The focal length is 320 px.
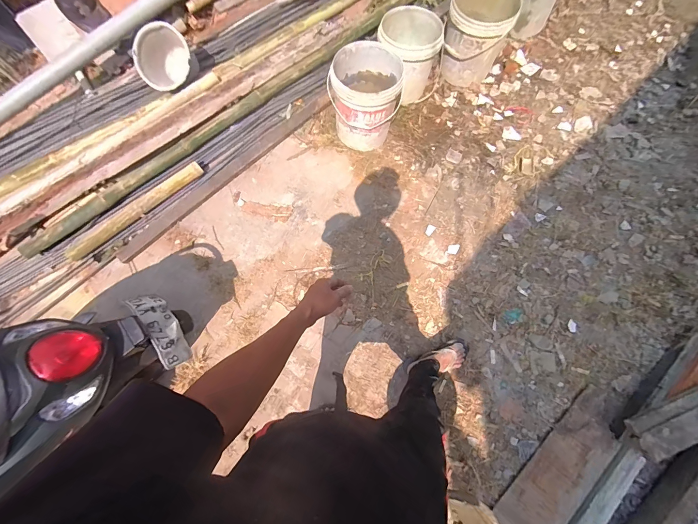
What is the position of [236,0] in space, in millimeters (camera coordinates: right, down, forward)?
(-602, -1396, 1719)

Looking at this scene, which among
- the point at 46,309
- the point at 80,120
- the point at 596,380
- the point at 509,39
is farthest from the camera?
the point at 509,39

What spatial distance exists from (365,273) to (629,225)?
3.995 ft

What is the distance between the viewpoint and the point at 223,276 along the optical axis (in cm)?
141.9

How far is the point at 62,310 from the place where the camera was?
1.367 meters

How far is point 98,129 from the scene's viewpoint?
155.1cm

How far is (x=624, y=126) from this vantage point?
161.0 cm

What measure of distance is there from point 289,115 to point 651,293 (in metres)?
1.817

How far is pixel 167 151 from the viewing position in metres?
1.479

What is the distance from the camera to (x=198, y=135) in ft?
4.958

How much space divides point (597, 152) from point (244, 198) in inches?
68.20

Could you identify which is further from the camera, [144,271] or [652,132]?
[652,132]

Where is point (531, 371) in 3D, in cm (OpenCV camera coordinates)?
(73.0, 43.8, 128.4)

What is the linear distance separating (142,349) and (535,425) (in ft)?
4.503

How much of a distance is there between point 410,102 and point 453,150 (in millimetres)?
334

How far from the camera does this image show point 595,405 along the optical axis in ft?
3.915

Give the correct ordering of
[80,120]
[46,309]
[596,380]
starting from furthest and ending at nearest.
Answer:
[80,120]
[46,309]
[596,380]

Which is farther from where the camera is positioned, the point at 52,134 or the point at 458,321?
the point at 52,134

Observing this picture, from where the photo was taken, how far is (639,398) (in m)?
1.157

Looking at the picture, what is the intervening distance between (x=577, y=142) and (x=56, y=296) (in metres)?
2.525

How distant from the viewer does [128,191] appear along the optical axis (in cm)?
145.2

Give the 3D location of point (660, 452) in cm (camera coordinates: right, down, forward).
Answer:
(97.3, 59.6, 100.6)

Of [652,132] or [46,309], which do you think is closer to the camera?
[46,309]
